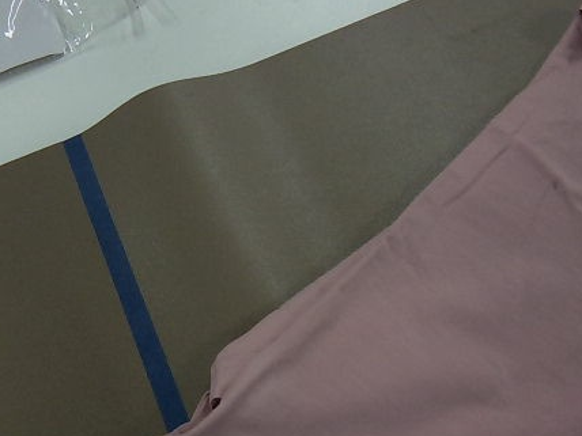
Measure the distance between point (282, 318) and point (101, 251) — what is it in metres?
0.09

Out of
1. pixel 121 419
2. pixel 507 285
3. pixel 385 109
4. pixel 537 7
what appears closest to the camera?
pixel 121 419

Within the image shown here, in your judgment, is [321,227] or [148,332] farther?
[321,227]

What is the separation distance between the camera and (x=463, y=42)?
1.101ft

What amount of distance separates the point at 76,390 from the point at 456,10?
269mm

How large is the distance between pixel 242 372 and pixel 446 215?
0.12m

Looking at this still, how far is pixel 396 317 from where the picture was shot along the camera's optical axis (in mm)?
269

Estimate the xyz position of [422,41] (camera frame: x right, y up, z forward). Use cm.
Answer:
(6.8, 9.2, 33.7)

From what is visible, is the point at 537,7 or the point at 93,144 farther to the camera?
the point at 537,7

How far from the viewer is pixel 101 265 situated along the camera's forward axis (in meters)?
0.28

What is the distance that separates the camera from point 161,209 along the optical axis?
0.973ft

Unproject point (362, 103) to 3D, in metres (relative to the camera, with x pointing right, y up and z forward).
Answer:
(0.035, 0.057, 0.320)

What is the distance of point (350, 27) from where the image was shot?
343mm

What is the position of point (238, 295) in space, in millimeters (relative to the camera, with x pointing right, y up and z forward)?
(-23, -34, 276)

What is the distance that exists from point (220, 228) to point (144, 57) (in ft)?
0.77

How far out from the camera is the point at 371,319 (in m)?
0.27

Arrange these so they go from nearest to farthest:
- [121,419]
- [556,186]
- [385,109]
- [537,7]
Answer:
1. [121,419]
2. [556,186]
3. [385,109]
4. [537,7]

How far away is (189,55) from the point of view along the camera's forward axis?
18.65 inches

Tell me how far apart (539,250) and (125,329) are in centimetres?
18.3

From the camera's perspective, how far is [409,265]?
0.28m

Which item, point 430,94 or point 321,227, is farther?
point 430,94

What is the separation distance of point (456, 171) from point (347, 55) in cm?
8.6

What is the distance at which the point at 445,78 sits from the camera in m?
0.33
